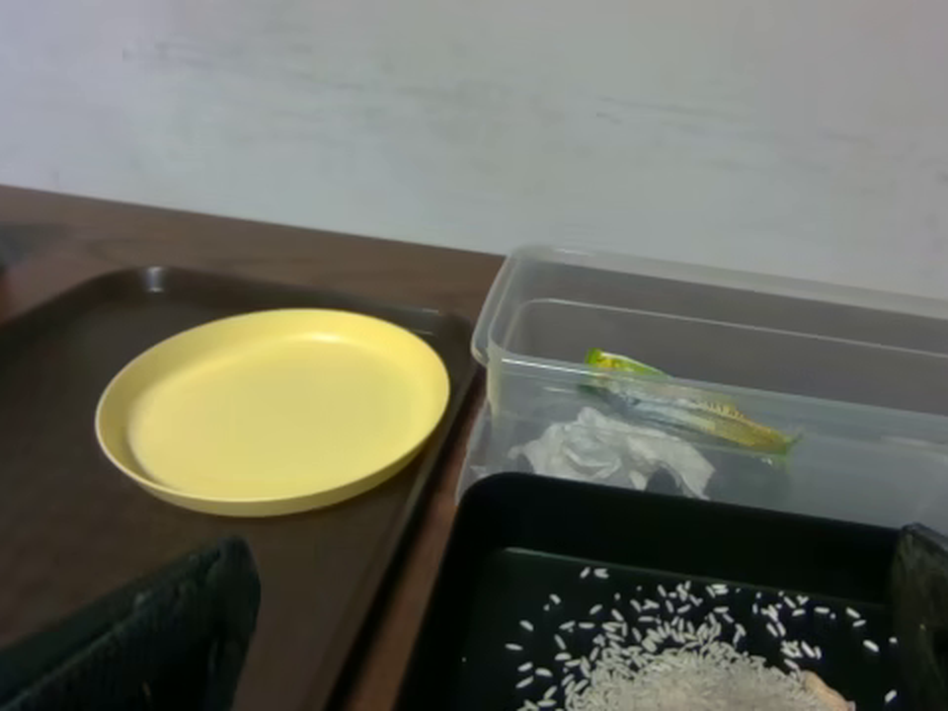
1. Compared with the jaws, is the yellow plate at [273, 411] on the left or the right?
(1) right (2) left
2
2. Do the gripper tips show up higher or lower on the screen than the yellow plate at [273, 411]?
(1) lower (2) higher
1
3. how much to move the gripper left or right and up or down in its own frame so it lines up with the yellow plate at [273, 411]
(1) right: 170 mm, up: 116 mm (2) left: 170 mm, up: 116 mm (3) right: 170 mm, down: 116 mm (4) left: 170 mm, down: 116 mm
4
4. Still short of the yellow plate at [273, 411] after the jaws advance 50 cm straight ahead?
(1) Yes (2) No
2
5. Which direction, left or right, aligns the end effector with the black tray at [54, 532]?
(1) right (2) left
2
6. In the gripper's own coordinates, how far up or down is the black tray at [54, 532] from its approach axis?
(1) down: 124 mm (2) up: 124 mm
1
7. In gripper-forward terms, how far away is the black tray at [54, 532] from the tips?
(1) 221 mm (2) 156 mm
2
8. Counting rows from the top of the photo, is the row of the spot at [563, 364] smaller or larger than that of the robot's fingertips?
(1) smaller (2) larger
1
